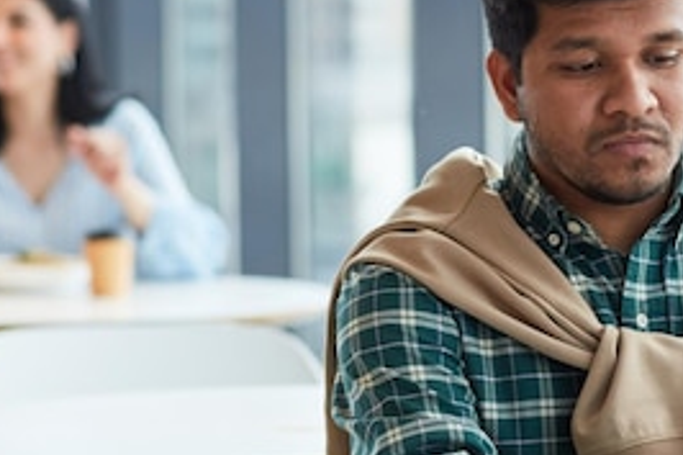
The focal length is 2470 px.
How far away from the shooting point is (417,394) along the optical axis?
1944 millimetres

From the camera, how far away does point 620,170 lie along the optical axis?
2006mm

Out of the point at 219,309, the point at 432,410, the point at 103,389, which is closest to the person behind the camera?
the point at 432,410

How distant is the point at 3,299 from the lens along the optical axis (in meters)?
4.70

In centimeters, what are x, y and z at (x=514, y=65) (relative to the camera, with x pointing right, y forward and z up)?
(15, 207, 14)

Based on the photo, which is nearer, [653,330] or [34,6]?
[653,330]

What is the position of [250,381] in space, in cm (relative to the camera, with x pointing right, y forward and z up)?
(-14, 372, -23)

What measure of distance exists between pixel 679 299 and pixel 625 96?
187mm

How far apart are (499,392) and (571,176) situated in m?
0.19

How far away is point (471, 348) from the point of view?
198 centimetres

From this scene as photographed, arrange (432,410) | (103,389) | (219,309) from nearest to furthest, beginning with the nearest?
(432,410) → (103,389) → (219,309)

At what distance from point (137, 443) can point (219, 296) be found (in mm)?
1839

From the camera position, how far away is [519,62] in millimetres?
2059

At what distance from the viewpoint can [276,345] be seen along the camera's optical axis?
147 inches

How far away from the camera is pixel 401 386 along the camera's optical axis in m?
1.95

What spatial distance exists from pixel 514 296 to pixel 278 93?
5.03 meters

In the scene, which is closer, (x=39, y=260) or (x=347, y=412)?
(x=347, y=412)

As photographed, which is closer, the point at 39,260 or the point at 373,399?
the point at 373,399

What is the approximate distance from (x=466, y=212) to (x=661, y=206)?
170 millimetres

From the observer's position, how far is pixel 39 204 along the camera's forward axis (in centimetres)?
512

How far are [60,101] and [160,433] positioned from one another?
2210 mm

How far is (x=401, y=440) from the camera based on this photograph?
1922 millimetres

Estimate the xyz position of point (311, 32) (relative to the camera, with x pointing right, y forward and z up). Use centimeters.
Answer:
(-8, 692, 55)
